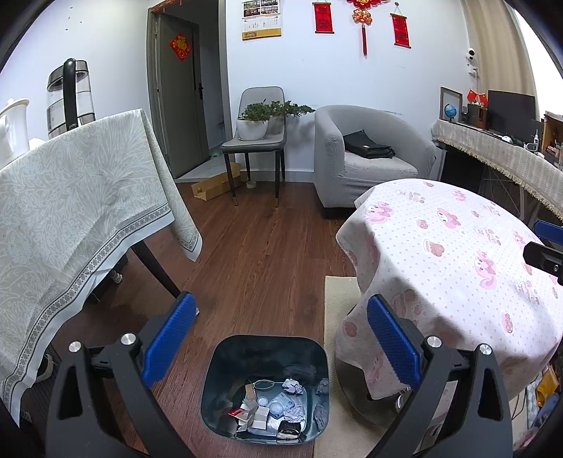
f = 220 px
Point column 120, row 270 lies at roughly 94.5cm from the camera.
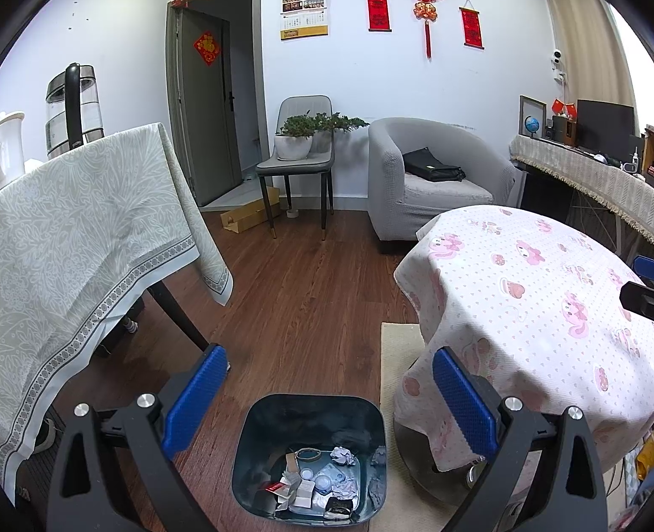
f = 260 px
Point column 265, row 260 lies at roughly 131.1cm from the camera.
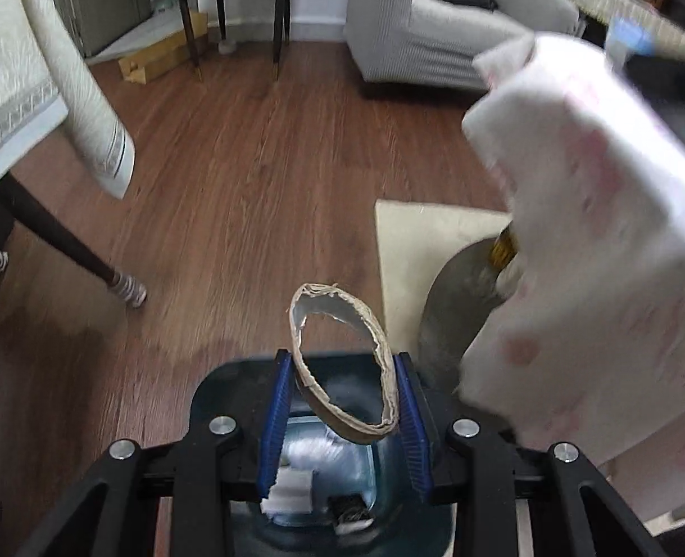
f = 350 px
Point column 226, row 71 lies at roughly 112.4cm from the camera.
